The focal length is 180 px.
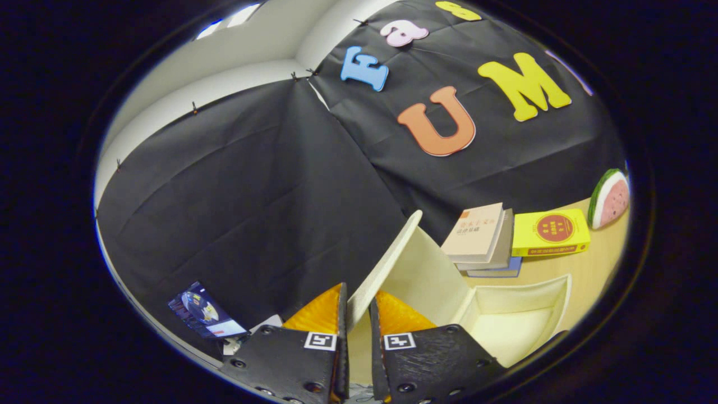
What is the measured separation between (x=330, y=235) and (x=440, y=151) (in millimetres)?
691

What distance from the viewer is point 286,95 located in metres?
0.81

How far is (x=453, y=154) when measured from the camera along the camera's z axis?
716 mm

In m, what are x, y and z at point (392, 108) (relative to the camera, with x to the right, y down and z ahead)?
(0.142, -0.550, 0.769)

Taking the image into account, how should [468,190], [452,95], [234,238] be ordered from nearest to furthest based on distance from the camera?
[452,95]
[234,238]
[468,190]

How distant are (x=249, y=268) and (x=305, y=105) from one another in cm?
102.8

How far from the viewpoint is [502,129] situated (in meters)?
0.50

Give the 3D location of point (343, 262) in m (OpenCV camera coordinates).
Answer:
(-0.106, 0.332, 0.855)

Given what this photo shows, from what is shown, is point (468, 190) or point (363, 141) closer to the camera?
point (468, 190)

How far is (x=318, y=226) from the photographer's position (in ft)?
2.72

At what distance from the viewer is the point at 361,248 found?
2.956 feet

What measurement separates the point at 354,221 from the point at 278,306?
659mm

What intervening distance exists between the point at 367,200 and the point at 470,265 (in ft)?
2.08

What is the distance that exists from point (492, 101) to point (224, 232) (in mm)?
1289

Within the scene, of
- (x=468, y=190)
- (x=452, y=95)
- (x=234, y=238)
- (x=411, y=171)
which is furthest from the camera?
(x=411, y=171)

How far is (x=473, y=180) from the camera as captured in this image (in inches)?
27.99

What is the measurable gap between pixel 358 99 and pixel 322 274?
1.08 m

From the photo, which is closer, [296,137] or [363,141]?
[296,137]

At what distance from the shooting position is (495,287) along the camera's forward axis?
228 mm

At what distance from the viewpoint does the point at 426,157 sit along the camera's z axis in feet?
2.65

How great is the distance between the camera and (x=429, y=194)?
35.05 inches

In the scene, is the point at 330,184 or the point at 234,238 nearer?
the point at 234,238

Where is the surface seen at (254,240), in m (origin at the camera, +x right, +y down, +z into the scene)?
(-0.486, 0.181, 0.679)
